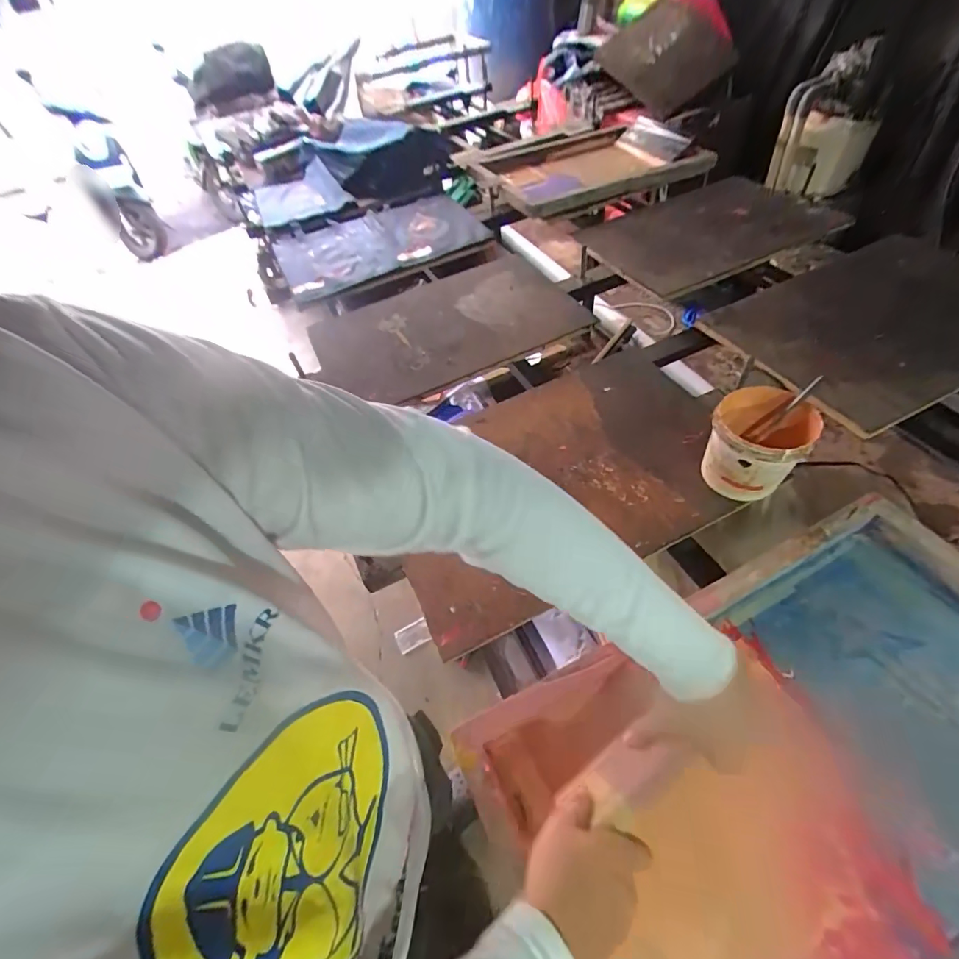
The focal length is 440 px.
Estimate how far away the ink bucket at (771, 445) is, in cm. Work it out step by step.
Opposite edges: (707, 440), (819, 439)
Actual span ~ 16.6 cm
Apparent span = sqrt((819 - 707)**2 + (440 - 439)**2) = 112 px
Depth = focal length * actual span / apparent span = 440 * 16.6 / 112 = 65.2 cm
